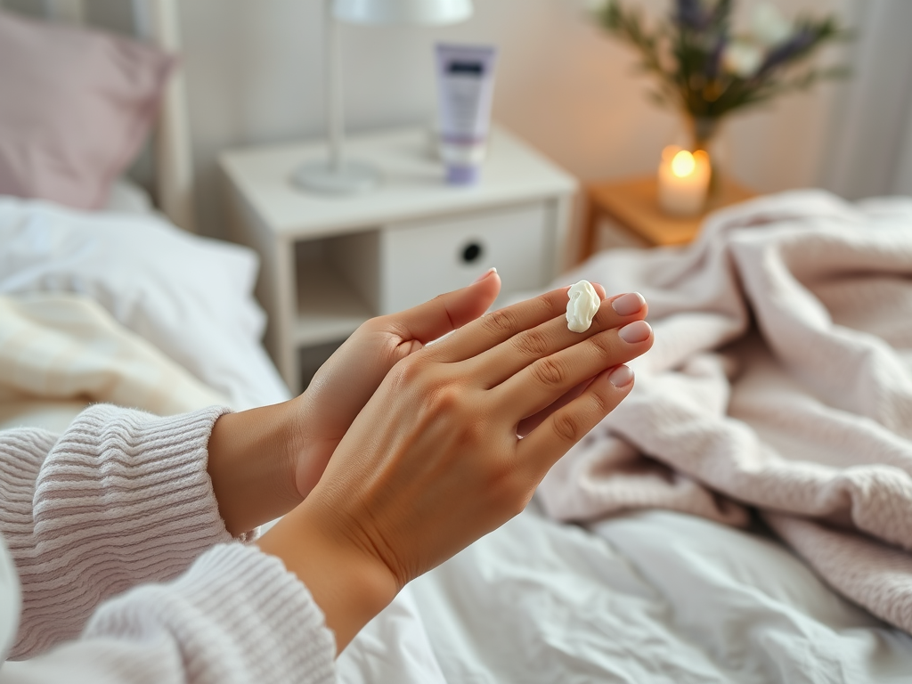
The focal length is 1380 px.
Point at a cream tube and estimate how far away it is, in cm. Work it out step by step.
Location: (464, 108)
Edges: (462, 184), (466, 45)
Size in the image = √((466 − 462)² + (184 − 45)²) = 139 px
Physical size ≈ 15.9 cm
Distance from the camera = focal length × physical size ÷ size in the image = 1380 × 15.9 ÷ 139 = 157.9 cm
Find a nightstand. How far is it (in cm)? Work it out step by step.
Location: (388, 232)
Edges: (232, 238), (572, 199)
Size in the image = √((572 − 232)² + (238 − 199)²) = 342 px
Physical size ≈ 40.8 cm
Distance from the camera = focal length × physical size ÷ size in the image = 1380 × 40.8 ÷ 342 = 164.6 cm
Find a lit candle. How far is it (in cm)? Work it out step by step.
Location: (683, 182)
Edges: (681, 215), (685, 150)
Size in the image = √((685 − 681)² + (215 − 150)²) = 65 px
Physical size ≈ 8.4 cm
Distance from the camera = focal length × physical size ÷ size in the image = 1380 × 8.4 ÷ 65 = 178.3 cm
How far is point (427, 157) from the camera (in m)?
1.717
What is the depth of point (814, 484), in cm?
107.1
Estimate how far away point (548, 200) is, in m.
1.675
